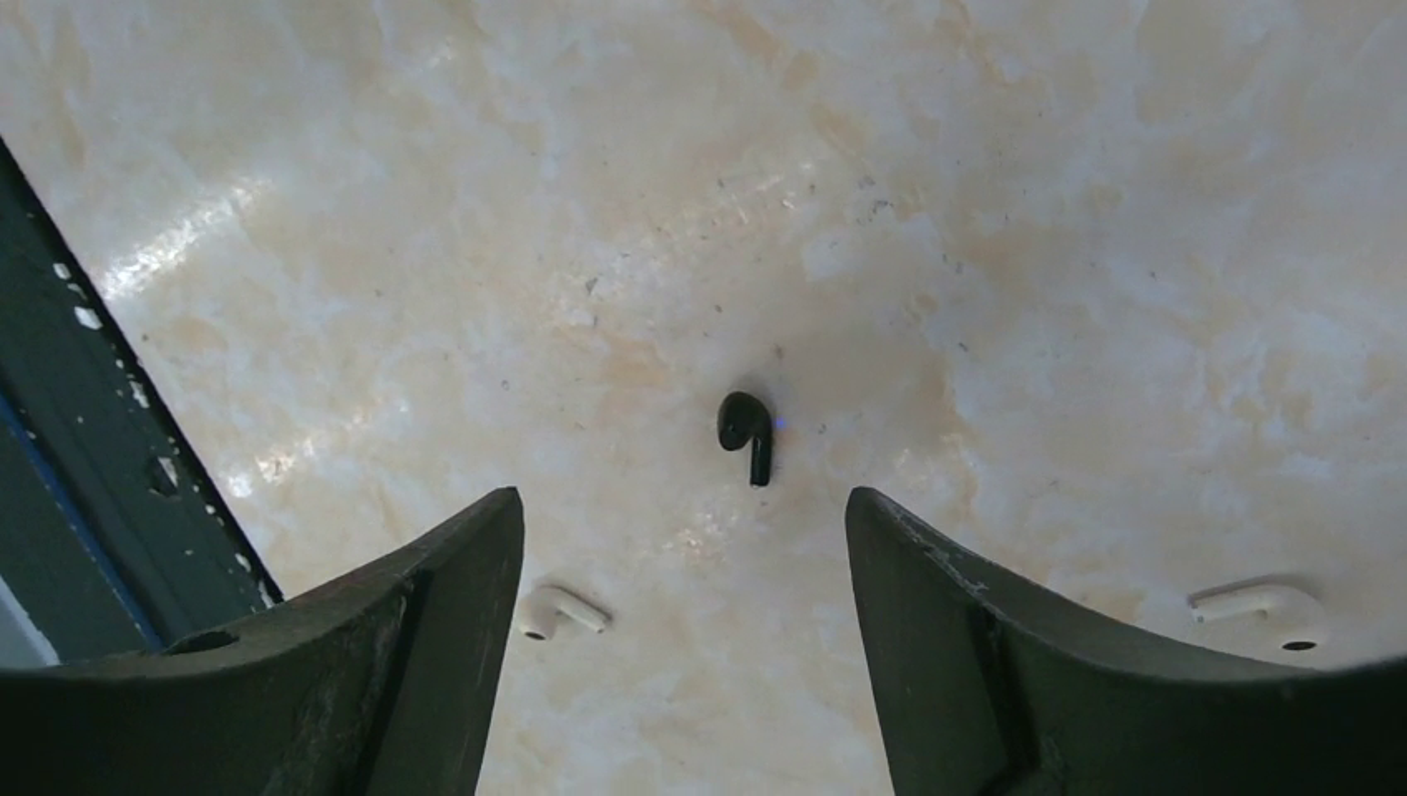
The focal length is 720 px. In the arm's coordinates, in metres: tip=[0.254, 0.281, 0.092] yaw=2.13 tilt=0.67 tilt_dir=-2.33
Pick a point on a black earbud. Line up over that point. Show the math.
Black earbud: pixel (745, 418)
Spot straight below the gripper: (733, 419)
Error right in the picture ≈ 0.003 m
Error up in the picture ≈ 0.001 m
Picture right, in the arm's axes = (cos(yaw), sin(yaw)) = (cos(2.13), sin(2.13)) = (-0.531, 0.848)
Picture up, in the arm's axes = (-sin(yaw), cos(yaw)) = (-0.848, -0.531)
Move = error right × picture right + error up × picture up = 0.003 × (-0.531, 0.848) + 0.001 × (-0.848, -0.531) = (-0.002, 0.002) m
New position = tip + move = (0.254, 0.281) + (-0.002, 0.002) = (0.252, 0.283) m
Distance to move = √((-0.002)² + 0.002²) = 0.003 m
Lined up before moving (within 0.02 m)? 0.003 < 0.02, so yes
